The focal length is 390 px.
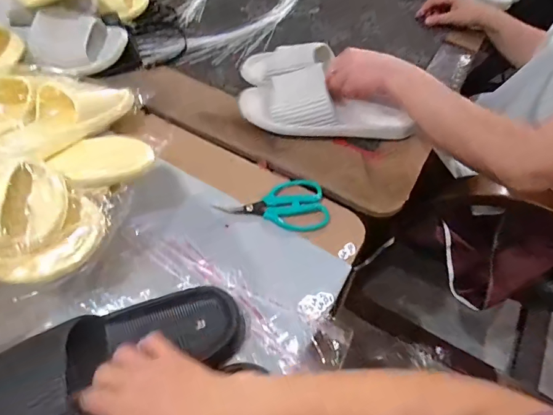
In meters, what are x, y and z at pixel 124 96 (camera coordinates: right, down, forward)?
(-0.233, -0.171, 0.601)

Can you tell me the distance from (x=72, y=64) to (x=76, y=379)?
52.9cm

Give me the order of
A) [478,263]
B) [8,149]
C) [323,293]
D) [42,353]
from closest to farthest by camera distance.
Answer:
[42,353]
[323,293]
[8,149]
[478,263]

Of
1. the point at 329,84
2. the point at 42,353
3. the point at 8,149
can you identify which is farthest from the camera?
the point at 329,84

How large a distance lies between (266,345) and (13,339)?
10.20 inches

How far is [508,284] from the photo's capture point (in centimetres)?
81.1

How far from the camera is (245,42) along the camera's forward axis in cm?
80.1

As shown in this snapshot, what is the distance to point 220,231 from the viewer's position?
49.7cm

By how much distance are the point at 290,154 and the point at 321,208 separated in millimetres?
122

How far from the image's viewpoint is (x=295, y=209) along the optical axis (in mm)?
525

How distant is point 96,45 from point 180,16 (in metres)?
0.230

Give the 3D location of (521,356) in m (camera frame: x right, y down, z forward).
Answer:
(0.693, 0.422, 1.102)

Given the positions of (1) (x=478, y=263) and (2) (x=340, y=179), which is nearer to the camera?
(2) (x=340, y=179)

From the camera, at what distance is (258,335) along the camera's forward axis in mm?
417

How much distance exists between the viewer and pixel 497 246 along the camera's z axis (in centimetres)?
77.4

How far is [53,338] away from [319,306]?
0.264 m

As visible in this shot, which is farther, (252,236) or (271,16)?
(271,16)

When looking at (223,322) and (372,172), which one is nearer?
(223,322)

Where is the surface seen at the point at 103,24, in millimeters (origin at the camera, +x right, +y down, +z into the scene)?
(-315, -333, 710)

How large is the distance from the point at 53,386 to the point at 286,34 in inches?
30.52

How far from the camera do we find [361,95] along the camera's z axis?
582 mm

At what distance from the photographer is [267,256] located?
479 mm

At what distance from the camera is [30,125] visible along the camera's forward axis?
0.556 metres
